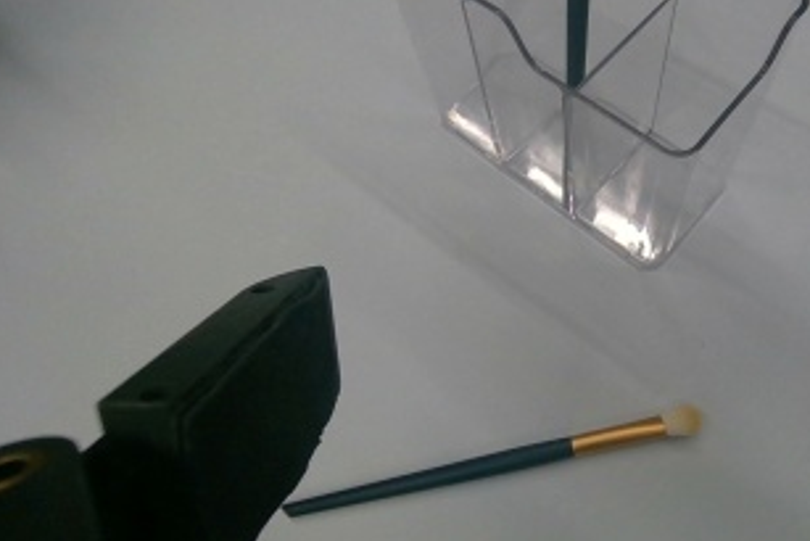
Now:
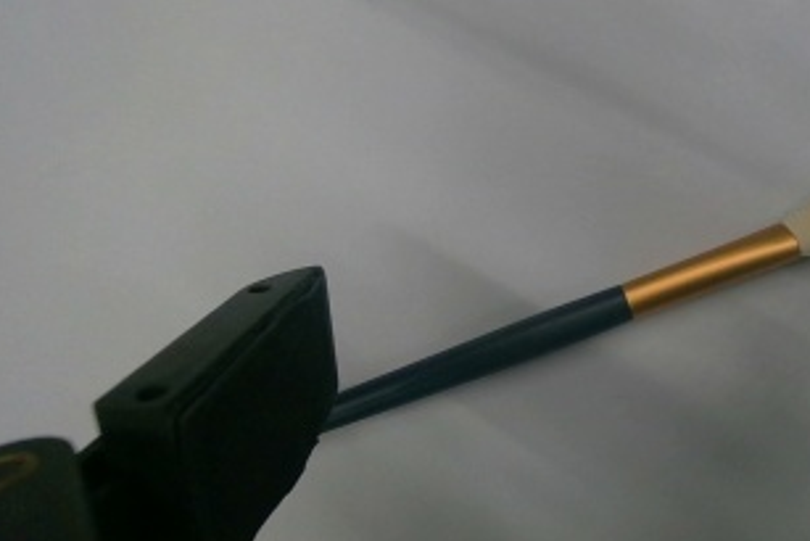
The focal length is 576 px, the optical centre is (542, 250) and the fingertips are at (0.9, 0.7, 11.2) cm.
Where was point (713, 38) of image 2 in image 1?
[639, 309]
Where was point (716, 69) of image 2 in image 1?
[638, 326]
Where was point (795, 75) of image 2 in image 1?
[679, 335]
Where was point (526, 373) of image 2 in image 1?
[497, 482]
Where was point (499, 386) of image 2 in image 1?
[481, 487]
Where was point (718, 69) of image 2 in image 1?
[639, 326]
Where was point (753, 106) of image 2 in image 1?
[654, 349]
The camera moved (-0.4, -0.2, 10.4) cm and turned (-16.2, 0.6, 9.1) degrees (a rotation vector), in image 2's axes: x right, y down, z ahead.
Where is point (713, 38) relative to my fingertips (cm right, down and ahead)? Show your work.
In image 1: (639, 309)
Lens distortion: small
Corrected for the turn = (639, 309) rotated by (16.2, -0.6, -9.1) degrees = (629, 130)
Shift in y = 130 − 38 = 92 px
Pixels from centre = 130 − 250 = -120 px
Depth = (focal length × move down − pixels from centre × move ahead) ÷ shift = (576 × (-0.2) − (-120) × 10.4) ÷ 92 = (-115.2 − (-1248)) ÷ 92 = 1132.8 ÷ 92 = 12.3 cm
Right of the camera = (x − centre x) × depth ÷ focal length = (713 − 542) × 12.3 ÷ 576 = 3.7 cm
Down from the camera = (y − centre y) × depth ÷ focal length = (38 − 250) × 12.3 ÷ 576 = -4.5 cm
From the fingertips = (right, down, depth) − fingertips = (3.7, -4.5, 12.3) − (0.9, 0.7, 11.2) = (2.8, -5.2, 1.1) cm
Would closing now pinch that exact spot? no
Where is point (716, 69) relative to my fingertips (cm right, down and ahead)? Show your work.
In image 1: (638, 326)
Lens distortion: small
Corrected for the turn = (638, 326) rotated by (16.2, -0.6, -9.1) degrees = (630, 147)
Shift in x = 630 − 716 = -86 px
Pixels from centre = 630 − 542 = 88 px
Depth = (focal length × move right − pixels from centre × move ahead) ÷ shift = (576 × (-0.4) − 88 × 10.4) ÷ (-86) = (-230.4 − 915.2) ÷ (-86) = -1145.6 ÷ (-86) = 13.3 cm
Right of the camera = (x − centre x) × depth ÷ focal length = (716 − 542) × 13.3 ÷ 576 = 4.0 cm
Down from the camera = (y − centre y) × depth ÷ focal length = (69 − 250) × 13.3 ÷ 576 = -4.2 cm
From the fingertips = (right, down, depth) − fingertips = (4.0, -4.2, 13.3) − (0.9, 0.7, 11.2) = (3.1, -4.9, 2.1) cm
Would closing now pinch that exact spot? no
